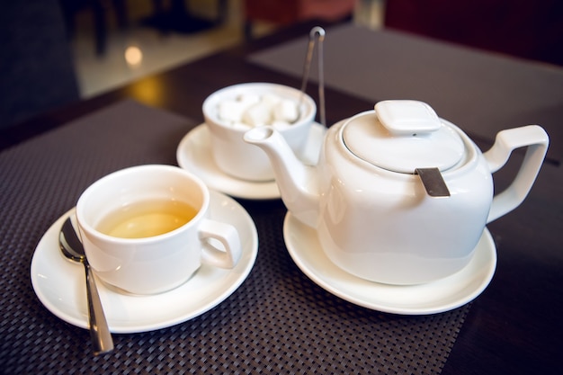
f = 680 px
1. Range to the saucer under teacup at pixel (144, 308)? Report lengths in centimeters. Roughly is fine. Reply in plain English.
About 45 cm from the camera.
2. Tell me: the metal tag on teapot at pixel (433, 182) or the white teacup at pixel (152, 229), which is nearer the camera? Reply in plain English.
Going with the metal tag on teapot.
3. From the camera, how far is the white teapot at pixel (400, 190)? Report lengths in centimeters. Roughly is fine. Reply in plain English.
43 cm, roughly.
